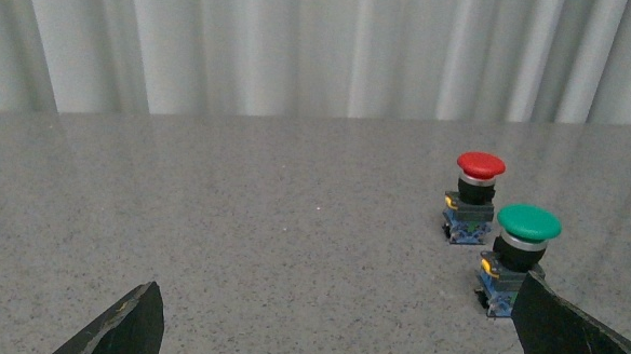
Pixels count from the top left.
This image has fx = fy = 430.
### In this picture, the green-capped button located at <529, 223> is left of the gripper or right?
Should be right.

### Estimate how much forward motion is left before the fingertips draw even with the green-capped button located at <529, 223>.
Looks like 0.152 meters.

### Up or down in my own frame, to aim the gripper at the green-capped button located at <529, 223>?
It's down in the gripper's frame.

